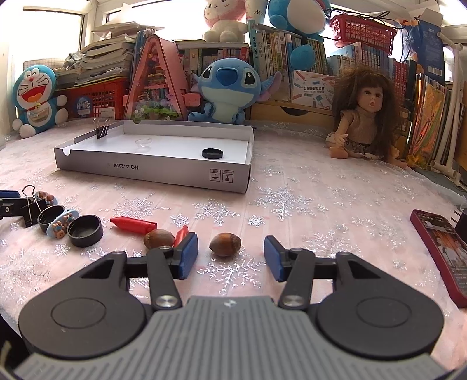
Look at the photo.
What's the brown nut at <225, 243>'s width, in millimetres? Something like 21 millimetres.
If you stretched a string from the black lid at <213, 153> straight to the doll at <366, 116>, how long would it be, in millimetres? The distance is about 367 millimetres.
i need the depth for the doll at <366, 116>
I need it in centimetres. Approximately 41.6 centimetres.
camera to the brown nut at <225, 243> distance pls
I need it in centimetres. It's about 15.5 centimetres away.
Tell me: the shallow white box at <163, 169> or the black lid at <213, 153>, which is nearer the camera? Closer: the shallow white box
